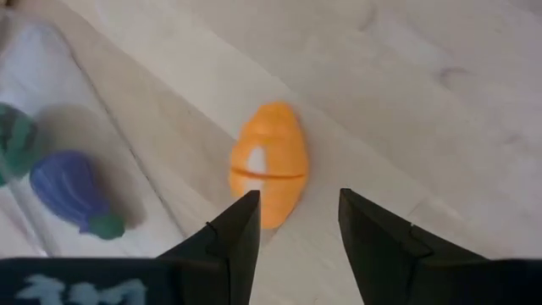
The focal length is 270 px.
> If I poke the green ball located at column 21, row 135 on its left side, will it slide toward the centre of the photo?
yes
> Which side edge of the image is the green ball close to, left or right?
left
